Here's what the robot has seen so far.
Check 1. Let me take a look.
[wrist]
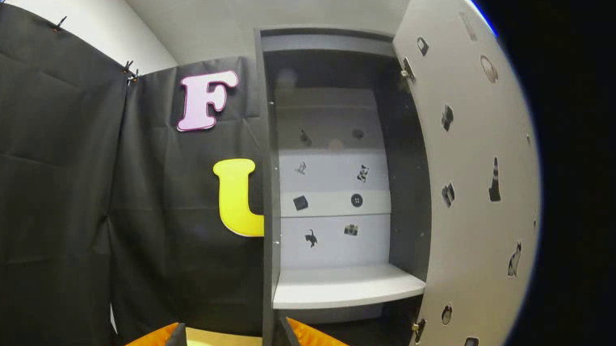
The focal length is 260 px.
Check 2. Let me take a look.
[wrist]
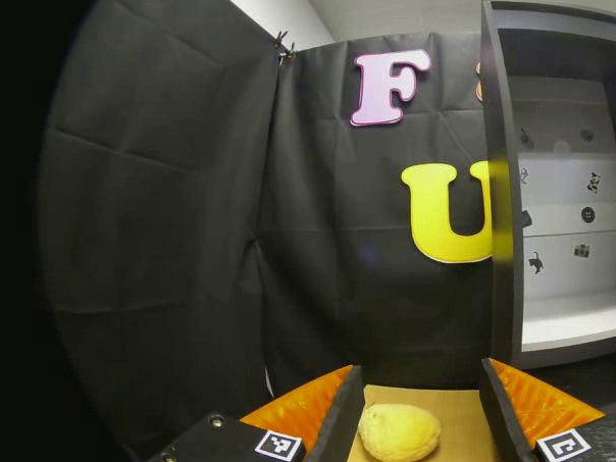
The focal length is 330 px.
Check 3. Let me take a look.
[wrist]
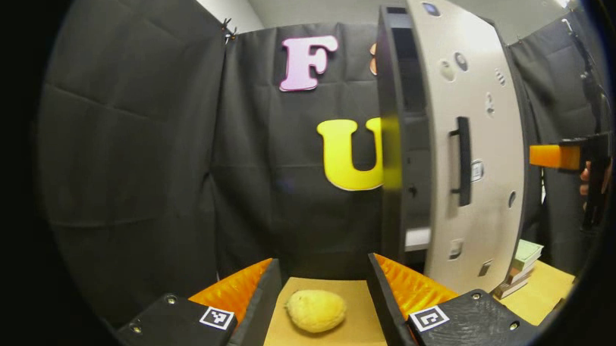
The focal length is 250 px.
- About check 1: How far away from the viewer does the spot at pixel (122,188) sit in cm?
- 94.8 centimetres
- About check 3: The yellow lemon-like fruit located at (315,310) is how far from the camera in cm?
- 59.5 centimetres
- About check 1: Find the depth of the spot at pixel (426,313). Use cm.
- 41.1 centimetres
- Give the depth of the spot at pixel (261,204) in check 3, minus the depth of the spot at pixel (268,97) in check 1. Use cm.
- 52.9 centimetres
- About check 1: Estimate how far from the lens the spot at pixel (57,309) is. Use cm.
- 47.0 centimetres
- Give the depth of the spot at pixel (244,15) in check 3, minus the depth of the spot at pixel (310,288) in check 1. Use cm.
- 164.6 centimetres
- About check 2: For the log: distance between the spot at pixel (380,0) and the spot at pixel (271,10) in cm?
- 103.4 centimetres
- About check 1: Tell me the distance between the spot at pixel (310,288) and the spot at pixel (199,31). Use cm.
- 297.5 centimetres
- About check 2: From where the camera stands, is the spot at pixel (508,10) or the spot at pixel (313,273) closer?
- The spot at pixel (508,10)
